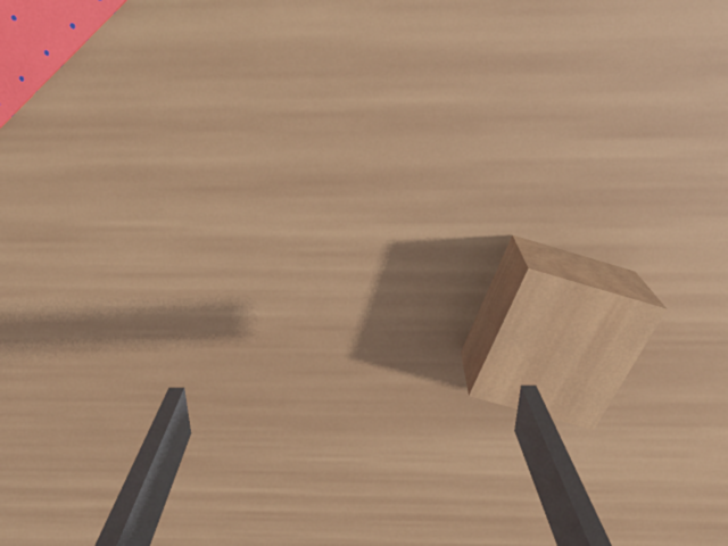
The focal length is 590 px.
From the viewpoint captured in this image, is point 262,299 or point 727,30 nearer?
point 727,30

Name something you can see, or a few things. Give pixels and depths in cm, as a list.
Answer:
- block [559, 331]: 14.8 cm

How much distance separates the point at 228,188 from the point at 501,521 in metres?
0.147

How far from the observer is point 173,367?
0.184m

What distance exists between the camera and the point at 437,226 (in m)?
0.160

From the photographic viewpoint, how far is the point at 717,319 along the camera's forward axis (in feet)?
0.552

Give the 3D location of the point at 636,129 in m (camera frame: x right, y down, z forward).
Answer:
(0.067, -0.036, 0.146)

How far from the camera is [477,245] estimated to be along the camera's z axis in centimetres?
16.2

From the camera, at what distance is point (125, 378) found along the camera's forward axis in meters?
0.186

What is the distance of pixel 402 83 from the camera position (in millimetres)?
144

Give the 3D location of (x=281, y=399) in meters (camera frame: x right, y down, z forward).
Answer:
(-0.026, 0.040, 0.188)

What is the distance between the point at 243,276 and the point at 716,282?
13.2 centimetres

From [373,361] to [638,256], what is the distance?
81 mm

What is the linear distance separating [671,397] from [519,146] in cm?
9.5

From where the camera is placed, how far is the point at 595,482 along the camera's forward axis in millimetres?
197

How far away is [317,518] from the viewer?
0.210m

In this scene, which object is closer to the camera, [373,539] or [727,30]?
[727,30]

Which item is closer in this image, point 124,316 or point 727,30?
point 727,30
